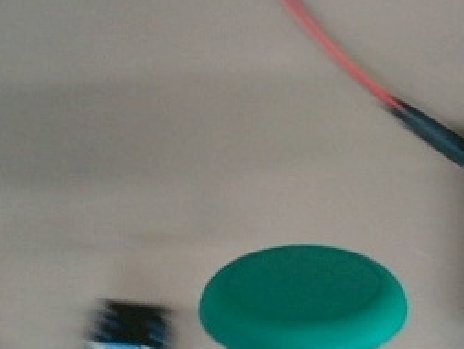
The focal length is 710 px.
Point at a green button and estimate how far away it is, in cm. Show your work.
Location: (288, 305)
Opposite edges: (200, 306), (406, 306)
Span in the image = 406 - 200 = 206 px
Real span ≈ 3.9 cm
Distance = focal length · real span / span in the image = 710 · 3.9 / 206 = 13.4 cm
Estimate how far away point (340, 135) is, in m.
0.30
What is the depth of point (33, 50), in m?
0.28
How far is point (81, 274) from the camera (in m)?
0.33
